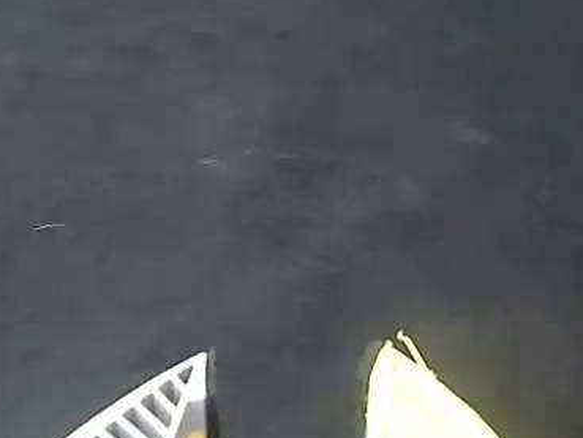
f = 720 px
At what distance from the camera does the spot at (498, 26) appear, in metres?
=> Estimated at 0.21 metres.
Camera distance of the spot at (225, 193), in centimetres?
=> Estimated at 19 centimetres.
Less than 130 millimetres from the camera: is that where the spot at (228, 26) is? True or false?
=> False
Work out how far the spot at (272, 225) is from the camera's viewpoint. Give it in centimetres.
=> I'd estimate 19 centimetres.
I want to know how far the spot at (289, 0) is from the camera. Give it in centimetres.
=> That's 21 centimetres.
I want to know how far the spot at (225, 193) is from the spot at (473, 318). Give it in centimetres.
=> Around 7 centimetres.
